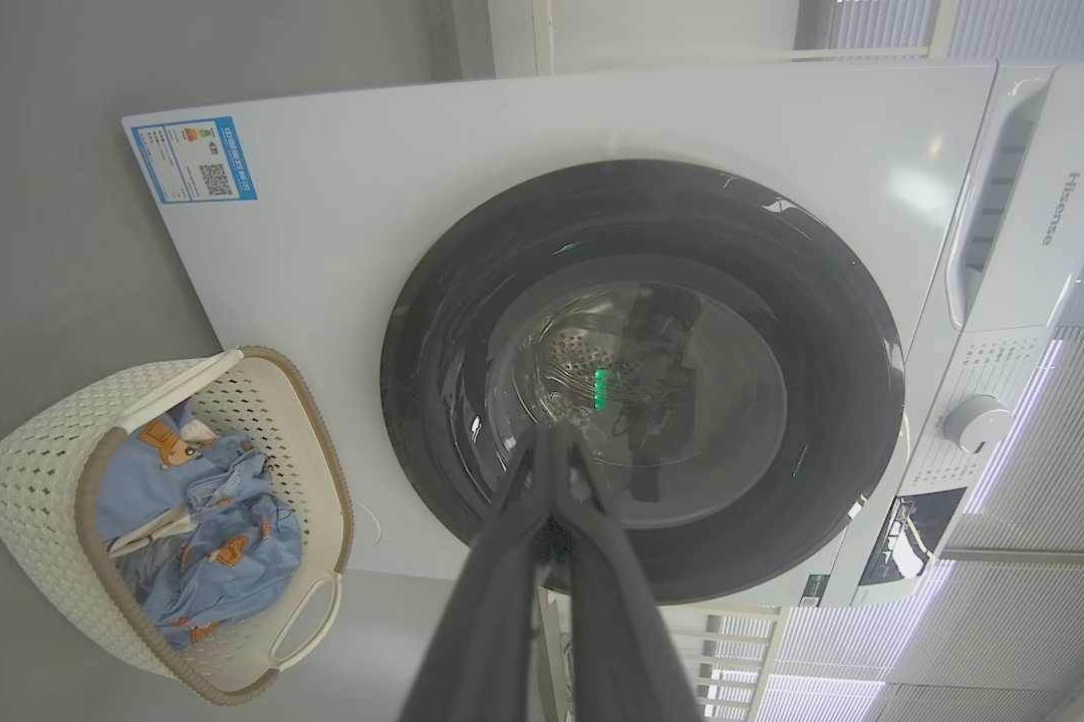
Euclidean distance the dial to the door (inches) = 18.3
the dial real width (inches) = 2.0
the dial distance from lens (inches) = 16.6
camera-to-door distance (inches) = 17.1
